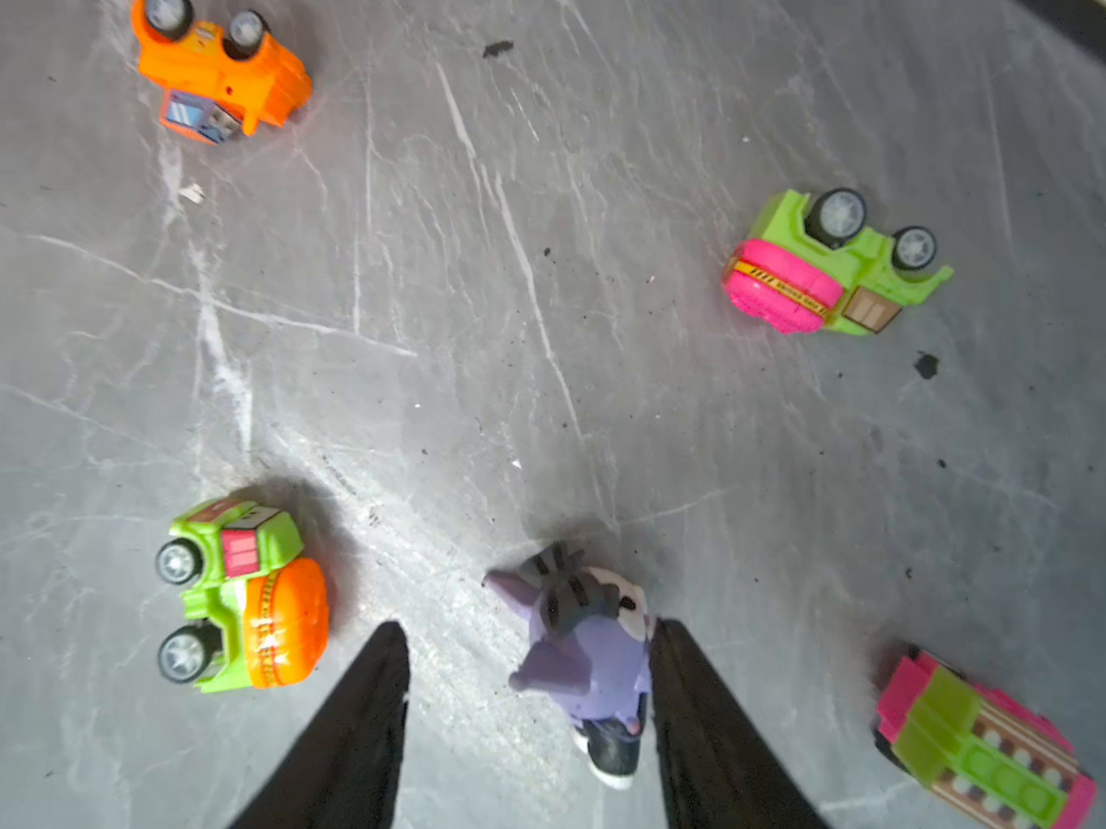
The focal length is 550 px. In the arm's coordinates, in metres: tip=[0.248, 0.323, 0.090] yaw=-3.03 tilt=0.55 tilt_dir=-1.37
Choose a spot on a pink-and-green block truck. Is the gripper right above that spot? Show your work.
Pink-and-green block truck: pixel (981, 742)
Where the gripper would land: (534, 527)
Error right in the picture ≈ 0.107 m
Error up in the picture ≈ -0.038 m
Picture right, in the arm's axes = (cos(yaw), sin(yaw)) = (cos(-3.03), sin(-3.03)) = (-0.994, -0.111)
Picture up, in the arm's axes = (-sin(yaw), cos(yaw)) = (0.111, -0.994)
Move = error right × picture right + error up × picture up = 0.107 × (-0.994, -0.111) + (-0.038) × (0.111, -0.994) = (-0.111, 0.026) m
New position = tip + move = (0.248, 0.323) + (-0.111, 0.026) = (0.137, 0.349) m
Length of the move = √((-0.111)² + 0.026²) = 0.114 m
Lined up (within 0.02 m)? 0.114 ≥ 0.02, so no
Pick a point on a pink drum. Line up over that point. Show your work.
Pink drum: pixel (784, 289)
Where the gripper would land: (534, 527)
Error right in the picture ≈ 0.068 m
Error up in the picture ≈ 0.066 m
Picture right, in the arm's axes = (cos(yaw), sin(yaw)) = (cos(-3.03), sin(-3.03)) = (-0.994, -0.111)
Picture up, in the arm's axes = (-sin(yaw), cos(yaw)) = (0.111, -0.994)
Move = error right × picture right + error up × picture up = 0.068 × (-0.994, -0.111) + 0.066 × (0.111, -0.994) = (-0.060, -0.073) m
New position = tip + move = (0.248, 0.323) + (-0.060, -0.073) = (0.188, 0.250) m
Length of the move = √((-0.060)² + (-0.073)²) = 0.094 m
Lined up before moving (within 0.02 m)? 0.094 ≥ 0.02, so no
